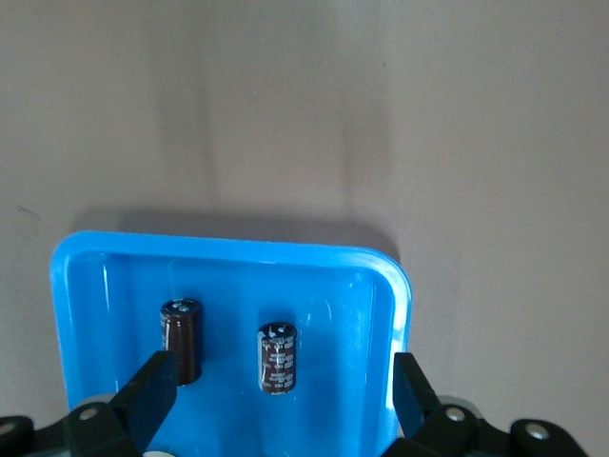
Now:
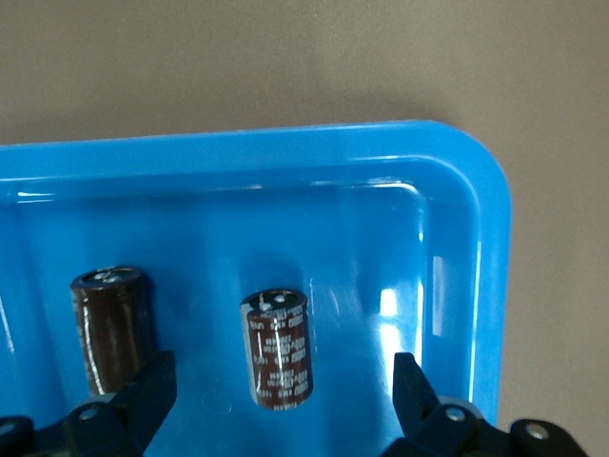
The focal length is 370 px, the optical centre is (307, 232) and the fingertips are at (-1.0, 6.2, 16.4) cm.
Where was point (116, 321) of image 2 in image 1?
[184, 335]
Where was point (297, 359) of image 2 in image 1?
[288, 367]
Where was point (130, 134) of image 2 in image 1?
[201, 235]
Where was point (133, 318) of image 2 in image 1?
[194, 334]
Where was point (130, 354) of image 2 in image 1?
[190, 356]
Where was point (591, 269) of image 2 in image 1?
[469, 325]
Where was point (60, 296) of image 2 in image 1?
[146, 311]
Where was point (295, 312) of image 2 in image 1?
[289, 340]
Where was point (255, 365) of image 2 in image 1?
[263, 367]
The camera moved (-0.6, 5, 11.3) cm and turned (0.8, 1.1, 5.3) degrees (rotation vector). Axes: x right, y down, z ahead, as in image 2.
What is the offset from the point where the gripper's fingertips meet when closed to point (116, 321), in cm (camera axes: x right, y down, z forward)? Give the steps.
Match in image 1: (184, 335)
Lens distortion: small
Corrected for the turn = (184, 335) rotated by (-0.8, -1.1, -5.3) degrees = (186, 353)
Disparity in x = 186 - 116 = 70 px
Pixels from centre = 186 - 307 = -121 px
Depth = (focal length * move right - pixels from centre * move ahead) / disparity = (370 * (-0.6) - (-121) * 11.3) / 70 = (-222 - (-1367.3)) / 70 = 1145.3 / 70 = 16.4 cm
Right of the camera = (x - centre x) * depth / focal length = (116 - 307) * 16.4 / 370 = -8.5 cm
Down from the camera = (y - centre y) * depth / focal length = (321 - 232) * 16.4 / 370 = 3.9 cm
Offset = (right, down, depth) - fingertips = (-8.5, 3.9, 16.4) - (-1.0, 6.2, 16.4) = (-7.5, -2.3, 0.0) cm
Between the fingers? no
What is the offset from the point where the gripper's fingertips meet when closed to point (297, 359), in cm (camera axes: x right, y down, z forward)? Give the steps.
Match in image 1: (288, 367)
Lens distortion: small, but the shift is too small to rely on once the turn is undone
Depth: about 15.8 cm
Right of the camera = (x - centre x) * depth / focal length = (297 - 307) * 15.8 / 370 = -0.4 cm
Down from the camera = (y - centre y) * depth / focal length = (359 - 232) * 15.8 / 370 = 5.4 cm
Offset = (right, down, depth) - fingertips = (-0.4, 5.4, 15.8) - (-1.0, 6.2, 16.4) = (0.6, -0.8, -0.6) cm
Between the fingers? yes
